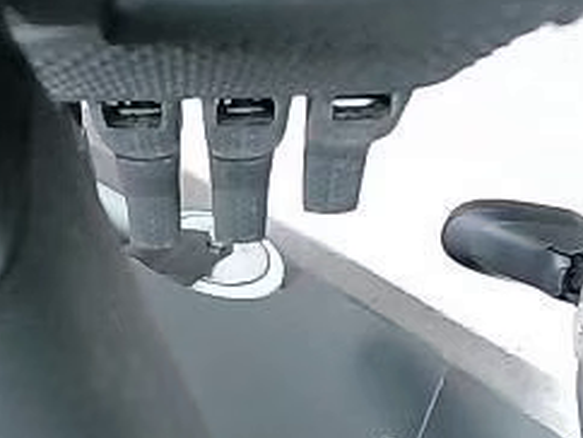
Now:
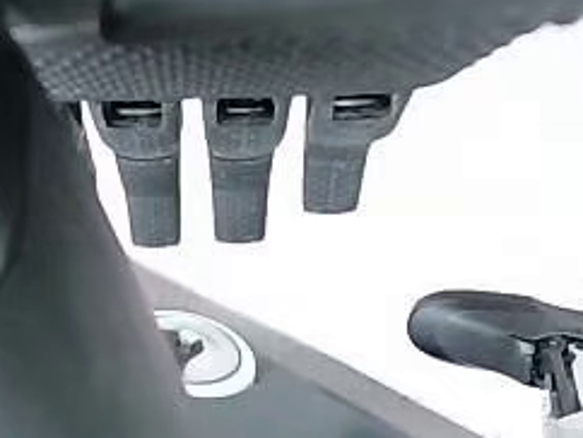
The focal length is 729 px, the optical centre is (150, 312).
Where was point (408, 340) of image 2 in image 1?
[441, 249]
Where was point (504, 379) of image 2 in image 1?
[535, 291]
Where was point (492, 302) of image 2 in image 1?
[531, 213]
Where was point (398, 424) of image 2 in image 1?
[421, 333]
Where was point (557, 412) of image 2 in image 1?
out of view
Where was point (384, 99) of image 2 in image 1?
on the gripper
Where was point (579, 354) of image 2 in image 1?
out of view
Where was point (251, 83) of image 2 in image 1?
on the gripper
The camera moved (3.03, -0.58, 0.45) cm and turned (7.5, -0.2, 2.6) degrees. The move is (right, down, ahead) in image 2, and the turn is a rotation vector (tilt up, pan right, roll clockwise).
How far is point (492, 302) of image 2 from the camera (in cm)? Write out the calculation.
Match in image 1: (531, 213)
Lens distortion: small
Without the rotation = (531, 213) rotated by (-7.5, 0.2, -2.6) degrees = (527, 292)
Parallax in x = 527 - 492 = 35 px
Pixels from centre = 527 - 150 = 377 px
Depth = (focal length * move right - pixels from centre * move ahead) / parallax = (729 * 3.03 - 377 * 0.45) / 35 = (2208.87 - 169.65) / 35 = 2039.22 / 35 = 58.3 cm
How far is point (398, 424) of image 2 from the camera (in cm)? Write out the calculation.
Match in image 1: (421, 333)
Lens distortion: small
Without the rotation = (421, 333) rotated by (-7.5, 0.2, -2.6) degrees = (430, 417)
Parallax in x = 430 - 398 = 32 px
Pixels from centre = 430 - 150 = 280 px
Depth = (focal length * move right - pixels from centre * move ahead) / parallax = (729 * 3.03 - 280 * 0.45) / 32 = (2208.87 - 126) / 32 = 2082.87 / 32 = 65.1 cm
